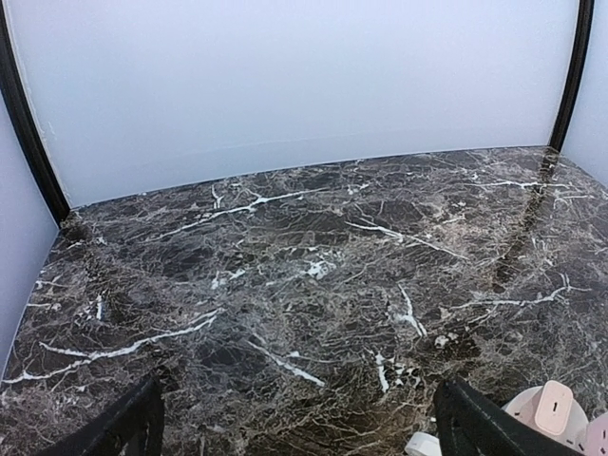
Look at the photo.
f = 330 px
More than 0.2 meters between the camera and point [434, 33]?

yes

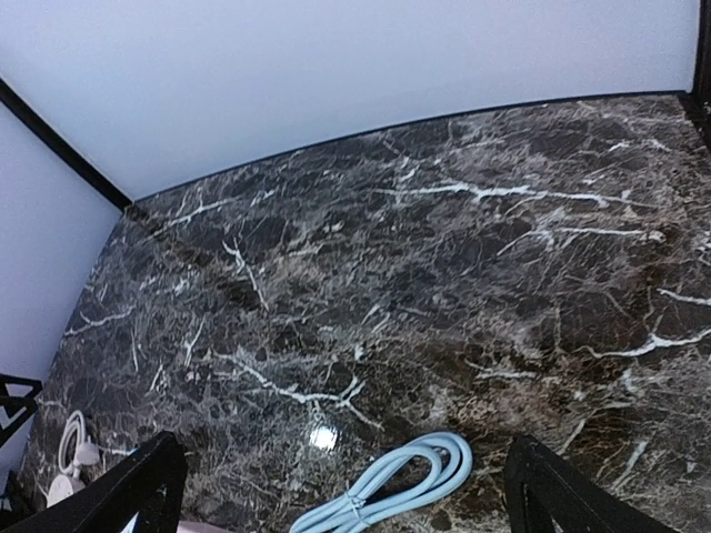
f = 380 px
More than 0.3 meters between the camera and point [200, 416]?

yes

